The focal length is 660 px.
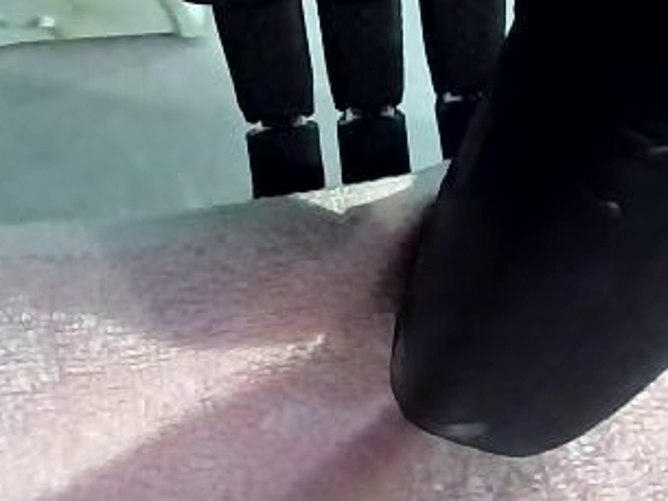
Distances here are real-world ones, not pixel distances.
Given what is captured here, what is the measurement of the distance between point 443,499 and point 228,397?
0.035m

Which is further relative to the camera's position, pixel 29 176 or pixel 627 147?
pixel 29 176

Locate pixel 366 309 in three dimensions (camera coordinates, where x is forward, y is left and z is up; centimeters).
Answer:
(10.1, -0.5, -0.9)

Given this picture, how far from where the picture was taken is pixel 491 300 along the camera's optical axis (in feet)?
0.225

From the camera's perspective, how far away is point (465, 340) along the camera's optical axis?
0.240ft

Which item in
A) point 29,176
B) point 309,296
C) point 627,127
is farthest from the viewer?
point 29,176

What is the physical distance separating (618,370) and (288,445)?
5.1cm

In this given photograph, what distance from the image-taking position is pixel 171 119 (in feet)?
0.903

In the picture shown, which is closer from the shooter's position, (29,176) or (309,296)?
(309,296)

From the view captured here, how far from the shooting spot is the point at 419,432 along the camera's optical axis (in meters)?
0.095

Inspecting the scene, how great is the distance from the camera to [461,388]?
2.99 inches

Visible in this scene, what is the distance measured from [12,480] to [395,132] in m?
0.077

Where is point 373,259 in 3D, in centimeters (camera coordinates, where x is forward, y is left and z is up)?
(10.2, -0.6, -0.1)

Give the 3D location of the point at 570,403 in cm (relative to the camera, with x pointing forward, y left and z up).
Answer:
(7.3, -2.6, -1.7)

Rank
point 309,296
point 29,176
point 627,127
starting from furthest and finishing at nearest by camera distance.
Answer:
point 29,176 → point 309,296 → point 627,127

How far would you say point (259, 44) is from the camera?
102mm

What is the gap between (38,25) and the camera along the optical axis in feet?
0.944

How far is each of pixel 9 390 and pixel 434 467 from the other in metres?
0.064

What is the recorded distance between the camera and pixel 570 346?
67 mm

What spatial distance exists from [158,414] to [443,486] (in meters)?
0.043

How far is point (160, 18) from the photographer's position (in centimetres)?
28.0

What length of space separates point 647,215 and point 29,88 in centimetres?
29.2

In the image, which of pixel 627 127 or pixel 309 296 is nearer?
pixel 627 127
